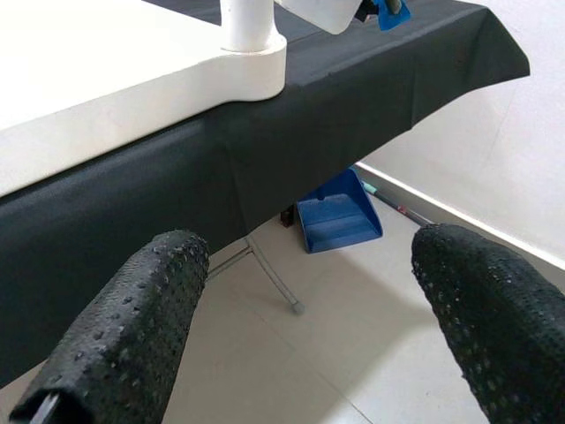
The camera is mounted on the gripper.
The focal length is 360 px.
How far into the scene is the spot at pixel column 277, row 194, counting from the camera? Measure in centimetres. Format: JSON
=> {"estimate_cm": 32.6}
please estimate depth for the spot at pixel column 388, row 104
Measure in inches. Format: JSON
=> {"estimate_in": 15.3}
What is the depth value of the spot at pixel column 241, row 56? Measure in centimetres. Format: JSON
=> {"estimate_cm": 25.9}
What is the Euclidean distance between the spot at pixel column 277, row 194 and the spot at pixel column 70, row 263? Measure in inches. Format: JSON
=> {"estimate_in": 6.7}
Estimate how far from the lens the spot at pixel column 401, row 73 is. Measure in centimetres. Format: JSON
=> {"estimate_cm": 38.5}
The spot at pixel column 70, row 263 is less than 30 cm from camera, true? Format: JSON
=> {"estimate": true}
